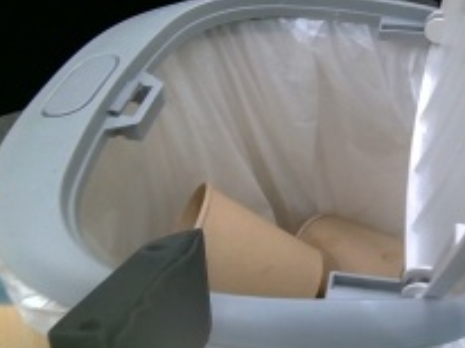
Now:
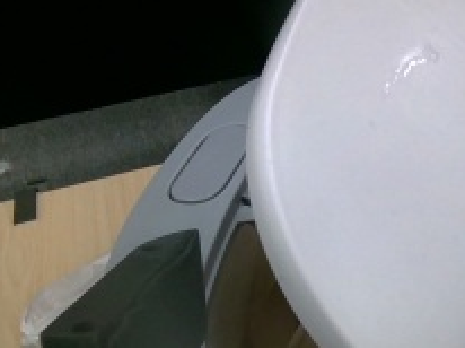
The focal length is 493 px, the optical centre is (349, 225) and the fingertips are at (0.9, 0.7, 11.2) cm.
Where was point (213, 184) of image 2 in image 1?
[83, 97]
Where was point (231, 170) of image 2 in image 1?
[100, 83]
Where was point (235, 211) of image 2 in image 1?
[103, 120]
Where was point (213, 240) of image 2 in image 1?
[76, 145]
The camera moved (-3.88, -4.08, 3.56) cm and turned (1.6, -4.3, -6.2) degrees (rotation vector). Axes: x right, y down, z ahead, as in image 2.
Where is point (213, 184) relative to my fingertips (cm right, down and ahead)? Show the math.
Same point in image 1: (83, 97)
Lens distortion: small
Without the rotation = (83, 97) rotated by (-1.6, 4.3, 6.2) degrees = (144, 91)
Parallax in y = 91 - 184 = -93 px
Pixels from centre = 91 - 225 = -134 px
Depth = (focal length · move down - pixels from centre · move ahead) / parallax = (493 · (-4.08) - (-134) · 3.56) / (-93) = (-2011.44 - (-477.04)) / (-93) = -1534.4 / (-93) = 16.5 cm
Right of the camera = (x - centre x) · depth / focal length = (213 - 349) · 16.5 / 493 = -4.6 cm
Down from the camera = (y - centre y) · depth / focal length = (184 - 225) · 16.5 / 493 = -1.4 cm
From the fingertips = (right, down, depth) - fingertips = (-4.6, -1.4, 16.5) - (0.9, 0.7, 11.2) = (-5.5, -2.1, 5.3) cm
Between the fingers? no
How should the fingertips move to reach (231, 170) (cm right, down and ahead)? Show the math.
Same point in image 1: (100, 83)
Lens distortion: small
Without the rotation = (100, 83) rotated by (-1.6, 4.3, 6.2) degrees = (162, 79)
Parallax in y = 79 - 170 = -91 px
Pixels from centre = 79 - 225 = -146 px
Depth = (focal length · move down - pixels from centre · move ahead) / parallax = (493 · (-4.08) - (-146) · 3.56) / (-91) = (-2011.44 - (-519.76)) / (-91) = -1491.68 / (-91) = 16.4 cm
Right of the camera = (x - centre x) · depth / focal length = (231 - 349) · 16.4 / 493 = -3.9 cm
Down from the camera = (y - centre y) · depth / focal length = (170 - 225) · 16.4 / 493 = -1.8 cm
From the fingertips = (right, down, depth) - fingertips = (-3.9, -1.8, 16.4) - (0.9, 0.7, 11.2) = (-4.8, -2.5, 5.2) cm
Between the fingers? no
